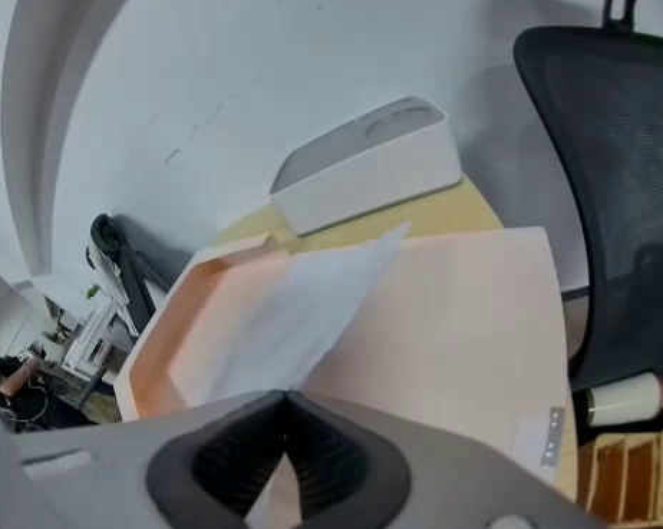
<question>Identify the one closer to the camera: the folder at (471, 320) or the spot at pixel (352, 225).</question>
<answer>the folder at (471, 320)</answer>
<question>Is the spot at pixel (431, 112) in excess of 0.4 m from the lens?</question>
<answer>no</answer>
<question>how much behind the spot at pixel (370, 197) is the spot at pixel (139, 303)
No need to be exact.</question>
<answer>roughly 0.27 m</answer>
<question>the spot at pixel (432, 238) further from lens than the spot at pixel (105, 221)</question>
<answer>no</answer>
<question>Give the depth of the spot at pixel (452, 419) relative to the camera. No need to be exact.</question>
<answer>roughly 0.13 m</answer>
